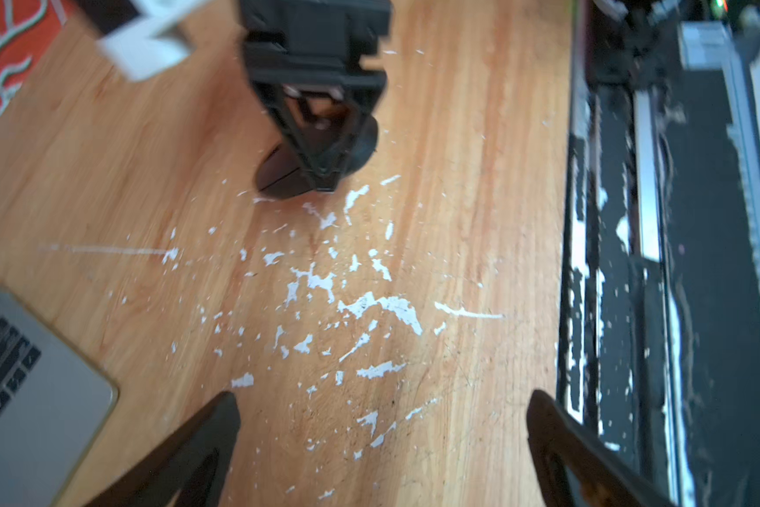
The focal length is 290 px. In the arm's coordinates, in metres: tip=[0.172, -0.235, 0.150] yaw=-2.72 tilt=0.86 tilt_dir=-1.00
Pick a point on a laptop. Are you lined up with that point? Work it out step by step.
Laptop: pixel (33, 399)
Where the gripper would land, going straight down: (407, 382)
Error right in the image ≈ -0.325 m
Error up in the image ≈ -0.015 m
Image right, in the arm's axes = (cos(yaw), sin(yaw)) = (cos(-2.72), sin(-2.72)) = (-0.912, -0.409)
Image up, in the arm's axes = (-sin(yaw), cos(yaw)) = (0.409, -0.912)
Move = error right * image right + error up * image up = -0.325 * (-0.912, -0.409) + (-0.015) * (0.409, -0.912) = (0.290, 0.147) m
Goal = tip + move = (0.172, -0.235) + (0.290, 0.147) = (0.462, -0.088) m
Length of the move = sqrt(0.290^2 + 0.147^2) = 0.325 m
Lined up (within 0.02 m)? 0.325 >= 0.02, so no
